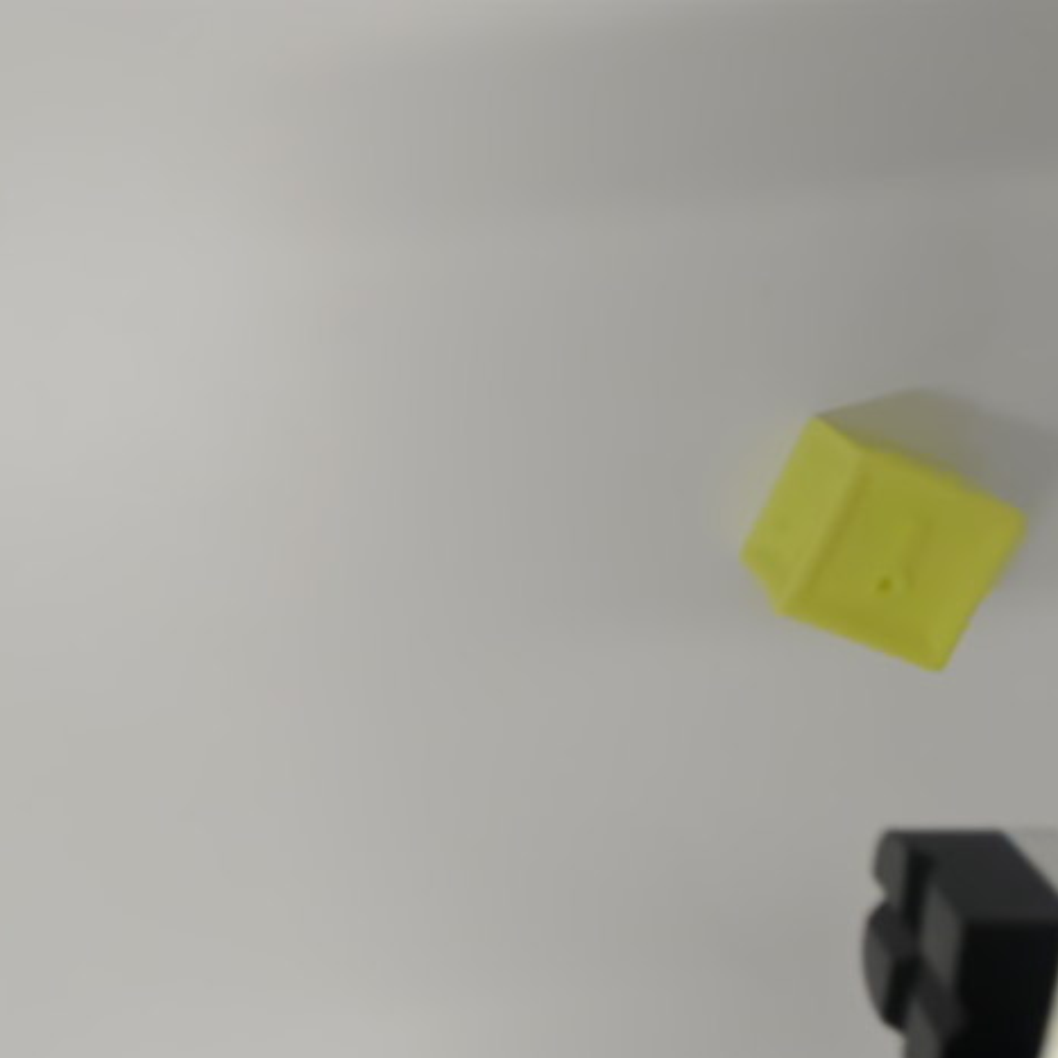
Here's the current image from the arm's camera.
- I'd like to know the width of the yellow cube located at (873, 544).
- Around 7 cm, I'd say.
